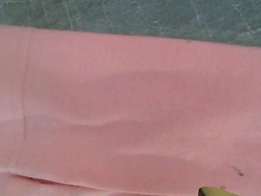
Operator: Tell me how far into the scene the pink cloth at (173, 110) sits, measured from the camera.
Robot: Around 14.8 cm.
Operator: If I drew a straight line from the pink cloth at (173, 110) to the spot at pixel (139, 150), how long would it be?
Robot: Around 3.0 cm.
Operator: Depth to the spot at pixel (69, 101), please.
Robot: Around 15.9 cm.
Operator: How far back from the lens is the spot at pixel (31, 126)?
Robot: Around 16.4 cm.
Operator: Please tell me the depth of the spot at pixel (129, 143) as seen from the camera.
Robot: Around 15.3 cm.
